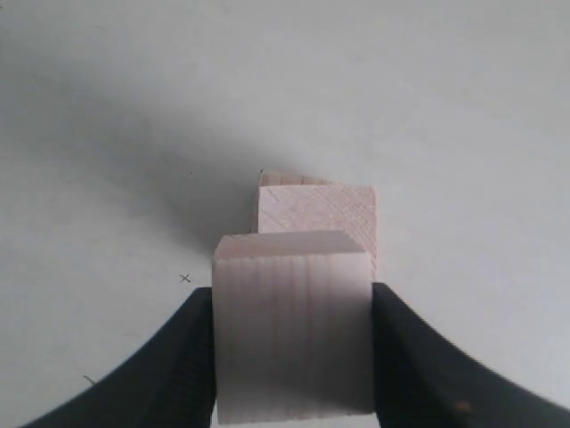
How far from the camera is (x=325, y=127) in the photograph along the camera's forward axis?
1.217 feet

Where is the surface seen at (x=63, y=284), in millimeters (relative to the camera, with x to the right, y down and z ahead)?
(-176, 70, 355)

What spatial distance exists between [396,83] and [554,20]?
150mm

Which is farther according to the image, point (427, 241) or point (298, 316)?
point (427, 241)

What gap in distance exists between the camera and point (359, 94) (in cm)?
37.4

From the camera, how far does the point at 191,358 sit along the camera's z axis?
0.296 ft

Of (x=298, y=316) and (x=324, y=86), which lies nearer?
(x=298, y=316)

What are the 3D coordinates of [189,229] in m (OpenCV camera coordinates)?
(-0.078, 0.026, 0.360)

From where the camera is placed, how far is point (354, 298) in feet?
0.356

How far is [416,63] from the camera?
37.7 cm

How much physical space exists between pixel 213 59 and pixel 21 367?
0.957 ft

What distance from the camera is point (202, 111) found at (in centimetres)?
37.0

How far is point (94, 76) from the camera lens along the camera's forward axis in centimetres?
37.2

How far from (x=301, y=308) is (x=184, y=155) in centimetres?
28.2

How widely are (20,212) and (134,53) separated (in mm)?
161

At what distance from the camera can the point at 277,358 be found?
8.1cm
